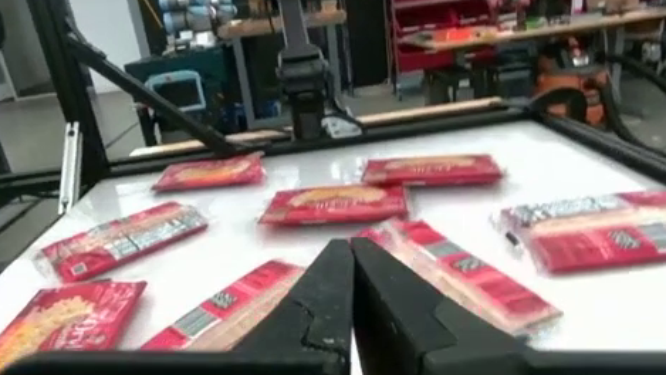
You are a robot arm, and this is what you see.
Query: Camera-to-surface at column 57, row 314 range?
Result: The distance between the camera and the surface at column 57, row 314 comes out to 14.5 in.
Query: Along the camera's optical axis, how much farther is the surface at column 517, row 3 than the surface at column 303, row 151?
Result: Seen from the camera, the surface at column 517, row 3 lies further off than the surface at column 303, row 151 by about 99.9 in.
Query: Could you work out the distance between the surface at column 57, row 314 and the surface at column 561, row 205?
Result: The distance separating the surface at column 57, row 314 and the surface at column 561, row 205 is roughly 18.4 in.
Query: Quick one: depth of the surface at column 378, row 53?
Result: Seen from the camera, the surface at column 378, row 53 lies at a depth of 171.2 in.
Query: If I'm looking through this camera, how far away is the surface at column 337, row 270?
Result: In this image, the depth of the surface at column 337, row 270 is roughly 3.4 in.
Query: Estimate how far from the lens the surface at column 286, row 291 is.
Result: The camera depth at the surface at column 286, row 291 is 14.8 in.
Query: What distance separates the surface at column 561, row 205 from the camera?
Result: The estimated depth of the surface at column 561, row 205 from the camera is 18.1 in.
